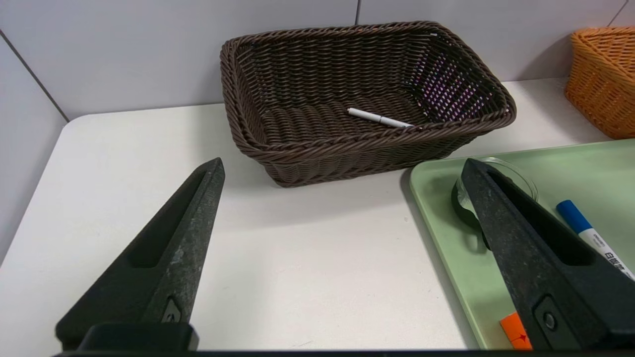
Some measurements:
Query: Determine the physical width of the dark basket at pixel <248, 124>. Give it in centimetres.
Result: 19.3 centimetres
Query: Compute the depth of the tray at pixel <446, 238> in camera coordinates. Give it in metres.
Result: Maybe 0.342 metres.
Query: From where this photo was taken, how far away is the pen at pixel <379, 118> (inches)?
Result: Around 17.2 inches.
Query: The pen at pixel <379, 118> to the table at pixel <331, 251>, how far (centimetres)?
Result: Just about 20.3 centimetres.
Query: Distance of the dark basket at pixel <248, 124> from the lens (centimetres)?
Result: 32.4 centimetres or so.
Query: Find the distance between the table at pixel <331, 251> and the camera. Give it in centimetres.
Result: It's about 33.3 centimetres away.
